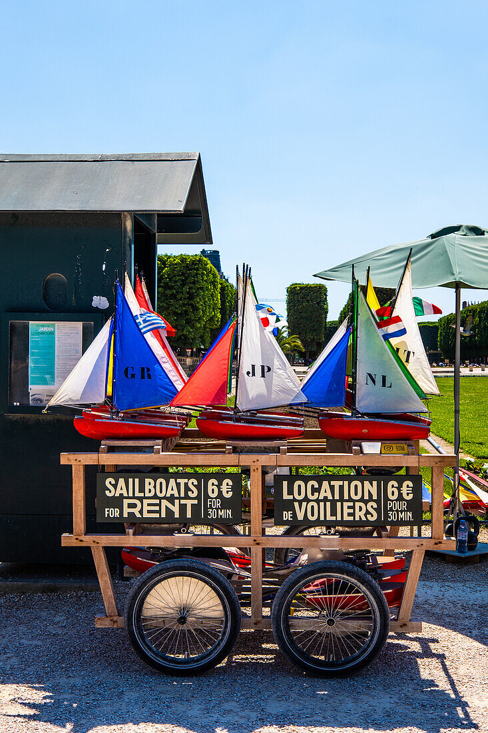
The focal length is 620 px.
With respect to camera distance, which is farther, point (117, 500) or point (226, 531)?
point (226, 531)

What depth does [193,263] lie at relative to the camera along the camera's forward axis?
3872cm

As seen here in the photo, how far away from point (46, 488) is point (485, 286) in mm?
4112

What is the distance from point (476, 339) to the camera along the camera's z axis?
59.5 m

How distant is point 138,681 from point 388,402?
231 centimetres

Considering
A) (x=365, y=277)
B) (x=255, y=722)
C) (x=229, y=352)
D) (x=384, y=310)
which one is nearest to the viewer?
(x=255, y=722)

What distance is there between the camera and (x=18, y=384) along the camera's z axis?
5.34 m

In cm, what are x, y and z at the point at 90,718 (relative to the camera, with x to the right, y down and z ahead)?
(-80, 184, 325)

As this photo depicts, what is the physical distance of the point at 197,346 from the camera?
40531 millimetres

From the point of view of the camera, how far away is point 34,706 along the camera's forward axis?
340cm

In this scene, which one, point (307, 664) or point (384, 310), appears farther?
point (384, 310)

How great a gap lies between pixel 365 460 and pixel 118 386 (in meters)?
1.74

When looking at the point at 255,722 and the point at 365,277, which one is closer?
the point at 255,722

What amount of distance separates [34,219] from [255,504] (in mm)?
3190

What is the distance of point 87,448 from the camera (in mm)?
5285

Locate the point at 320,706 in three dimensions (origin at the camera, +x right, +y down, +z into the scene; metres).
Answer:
(0.42, 1.86, 3.38)

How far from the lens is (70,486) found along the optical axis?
5324 mm

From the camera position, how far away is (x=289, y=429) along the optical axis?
413cm

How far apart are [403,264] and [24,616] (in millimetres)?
4439

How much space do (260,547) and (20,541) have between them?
2.63 m

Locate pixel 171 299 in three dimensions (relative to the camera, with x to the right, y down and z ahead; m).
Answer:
(-4.59, -4.23, 39.12)

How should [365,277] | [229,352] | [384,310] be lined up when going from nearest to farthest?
[229,352], [384,310], [365,277]

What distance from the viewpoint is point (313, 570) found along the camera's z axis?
3.63m
